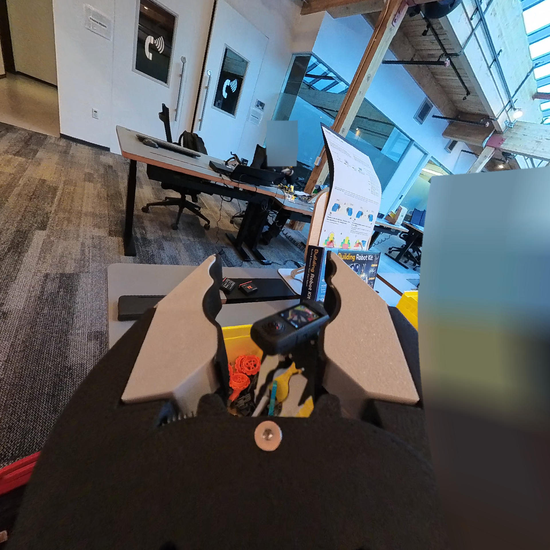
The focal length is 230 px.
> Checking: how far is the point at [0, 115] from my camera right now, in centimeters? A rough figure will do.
It's 309 centimeters away.
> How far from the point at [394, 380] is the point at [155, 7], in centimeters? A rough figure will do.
Just about 480 centimeters.
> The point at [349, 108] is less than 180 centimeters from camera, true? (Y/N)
N
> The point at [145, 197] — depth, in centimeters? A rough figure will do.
Around 273 centimeters.
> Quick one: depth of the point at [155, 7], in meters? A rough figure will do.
Somewhere near 2.98 meters.
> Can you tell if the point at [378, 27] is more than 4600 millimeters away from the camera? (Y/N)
N
